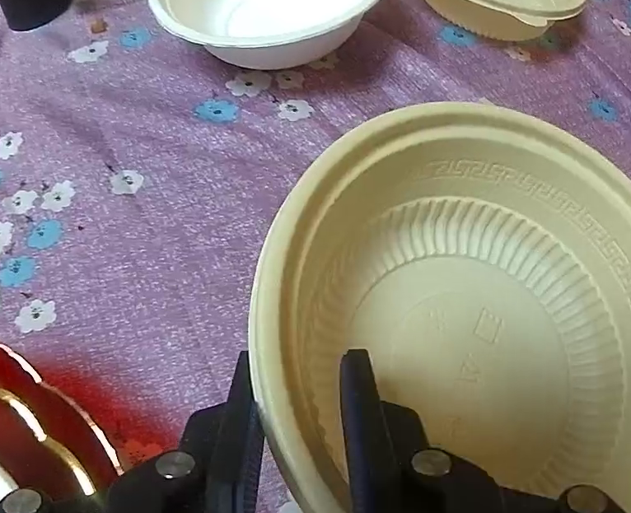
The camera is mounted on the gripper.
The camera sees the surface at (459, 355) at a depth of 16.2 centimetres.
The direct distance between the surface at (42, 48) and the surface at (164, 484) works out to 34.4 centimetres.
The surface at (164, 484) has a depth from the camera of 7.6 centimetres.
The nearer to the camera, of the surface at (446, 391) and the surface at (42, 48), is the surface at (446, 391).
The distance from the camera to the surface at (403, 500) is 7.7 centimetres.
